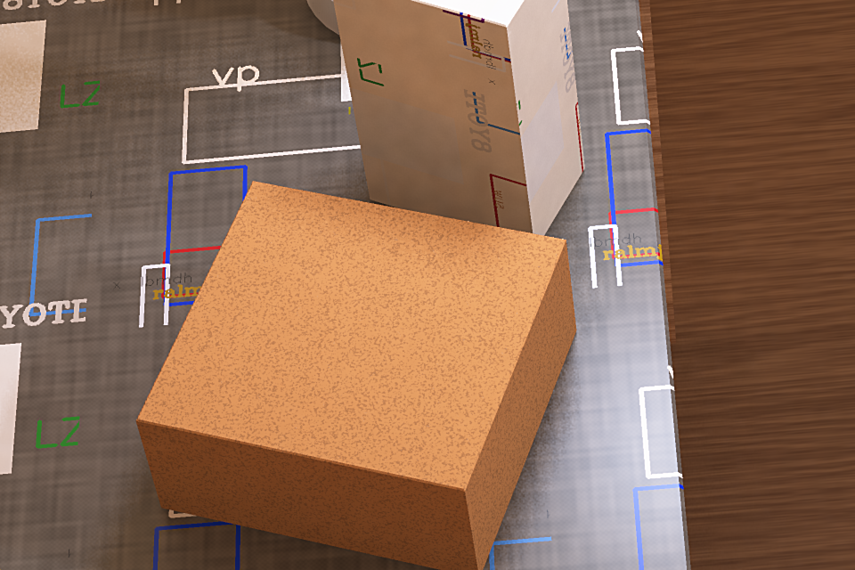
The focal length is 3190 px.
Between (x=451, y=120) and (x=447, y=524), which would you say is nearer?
(x=447, y=524)

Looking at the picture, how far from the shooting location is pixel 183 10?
183.1cm

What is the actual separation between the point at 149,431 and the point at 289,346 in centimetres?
8.1

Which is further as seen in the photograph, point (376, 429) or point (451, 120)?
point (451, 120)

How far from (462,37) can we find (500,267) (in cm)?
11.5

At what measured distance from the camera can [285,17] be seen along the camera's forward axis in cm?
181.8

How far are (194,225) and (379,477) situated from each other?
0.263 m

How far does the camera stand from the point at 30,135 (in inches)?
70.07

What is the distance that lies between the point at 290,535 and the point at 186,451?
72 millimetres

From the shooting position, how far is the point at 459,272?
5.200 ft

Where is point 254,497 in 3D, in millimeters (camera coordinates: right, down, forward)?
(-85, 104, 1566)

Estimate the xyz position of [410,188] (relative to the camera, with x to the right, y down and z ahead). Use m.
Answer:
(-0.009, -0.051, 1.696)

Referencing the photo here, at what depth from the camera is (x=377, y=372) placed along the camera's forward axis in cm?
155.0

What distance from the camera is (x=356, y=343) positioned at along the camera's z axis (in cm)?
156.3

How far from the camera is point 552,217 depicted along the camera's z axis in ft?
5.560

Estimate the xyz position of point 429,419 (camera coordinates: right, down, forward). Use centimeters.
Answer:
(0.1, 6.4, 152.8)

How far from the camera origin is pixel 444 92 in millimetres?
1619

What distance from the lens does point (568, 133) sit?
1.680 meters

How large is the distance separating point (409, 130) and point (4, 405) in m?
0.254

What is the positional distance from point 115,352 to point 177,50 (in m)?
0.219
